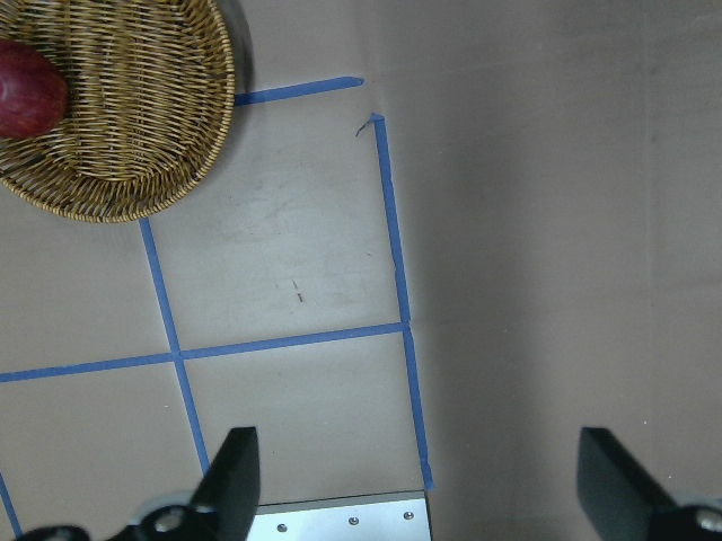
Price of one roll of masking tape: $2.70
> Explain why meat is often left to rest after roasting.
Resting lets the juices settle back through the meat so that less is lost when it is carved.
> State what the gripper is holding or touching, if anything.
The gripper doesn't appear to be holding or touching anything.
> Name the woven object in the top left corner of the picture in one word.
Basket
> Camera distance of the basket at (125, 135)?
48.4 cm
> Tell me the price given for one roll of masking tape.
$2.70 per roll
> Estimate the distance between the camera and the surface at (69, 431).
57.9 cm
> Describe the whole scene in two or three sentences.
A woven basket with a dark red, round object in it sits at the top left of a grayish-beige surface. Strips of blue tape mark out a grid on the left side, while the right side is mostly bare. Two dark gripper fingers and a metal plate with screws are visible along the bottom edge.
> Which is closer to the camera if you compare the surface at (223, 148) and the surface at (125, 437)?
The surface at (223, 148)
